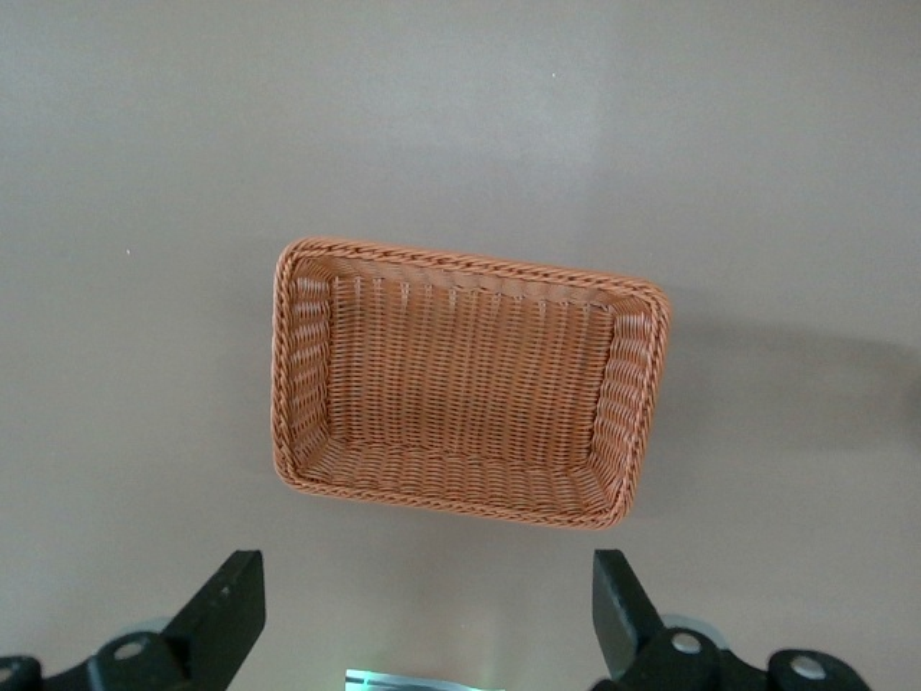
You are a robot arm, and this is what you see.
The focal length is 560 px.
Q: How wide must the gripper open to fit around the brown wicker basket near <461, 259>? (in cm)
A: 24.0 cm.
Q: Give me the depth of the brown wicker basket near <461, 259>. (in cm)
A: 47.0 cm.
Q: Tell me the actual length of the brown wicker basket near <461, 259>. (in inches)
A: 13.5 in.
